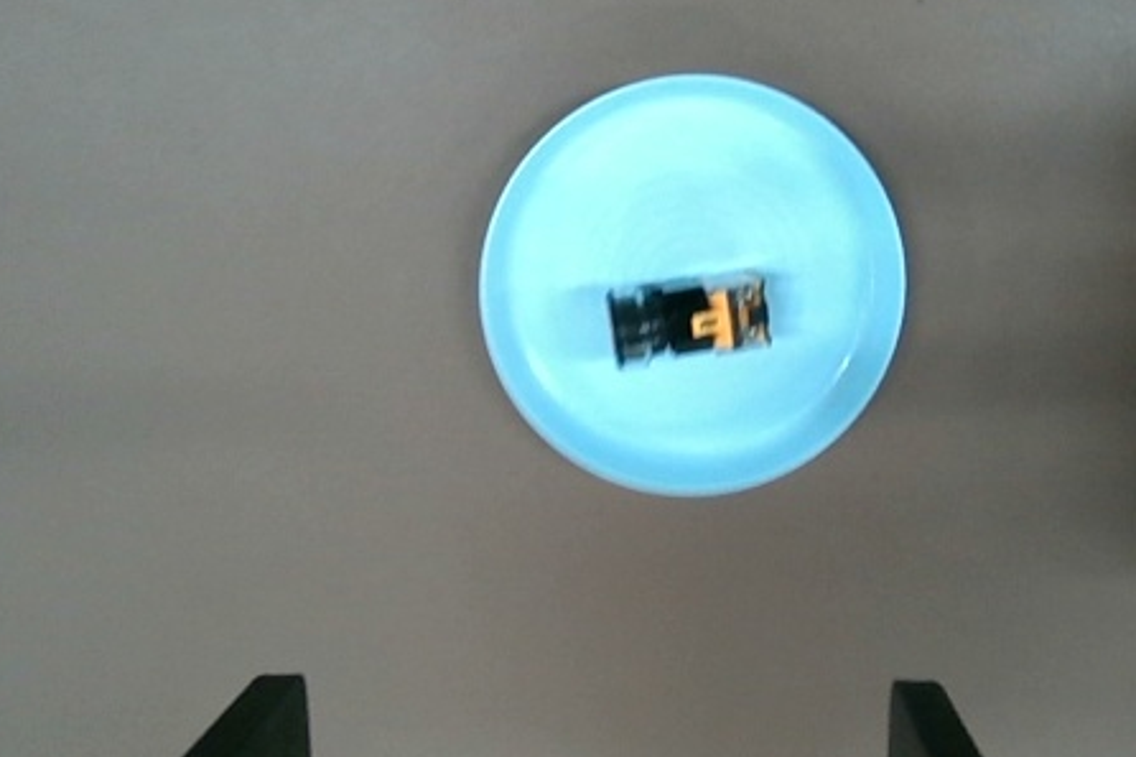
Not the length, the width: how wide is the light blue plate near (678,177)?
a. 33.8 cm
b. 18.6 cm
b.

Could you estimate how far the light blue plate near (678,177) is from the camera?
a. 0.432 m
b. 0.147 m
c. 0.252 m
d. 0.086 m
a.

